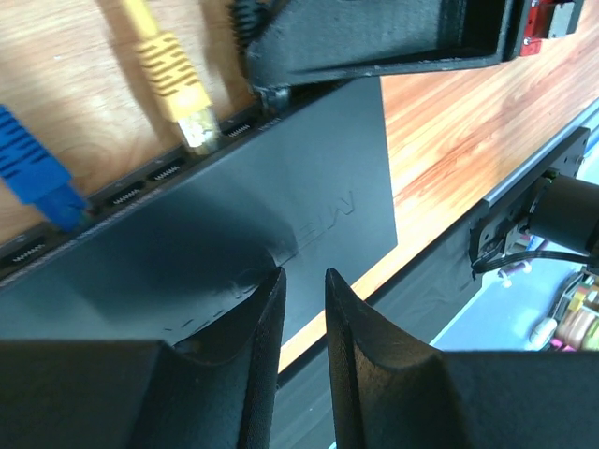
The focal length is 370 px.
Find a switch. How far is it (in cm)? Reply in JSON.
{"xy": [235, 207], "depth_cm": 12.2}
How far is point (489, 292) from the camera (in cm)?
40.8
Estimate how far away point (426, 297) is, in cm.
30.7
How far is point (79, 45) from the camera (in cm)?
9.9
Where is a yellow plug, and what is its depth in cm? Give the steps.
Location: (173, 76)
Opposite edges: (149, 84), (192, 63)
Size in pixels = √((192 - 149)² + (84 - 63)²) = 48 px
Actual size ≈ 1.4 cm
Distance = focal length · actual size / size in pixels = 370 · 1.4 / 48 = 10.8 cm
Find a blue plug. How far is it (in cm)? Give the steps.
Location: (33, 179)
Opposite edges: (12, 191), (51, 153)
Size in pixels = √((51 - 12)² + (191 - 153)²) = 54 px
Actual size ≈ 1.2 cm
Distance = focal length · actual size / size in pixels = 370 · 1.2 / 54 = 8.2 cm
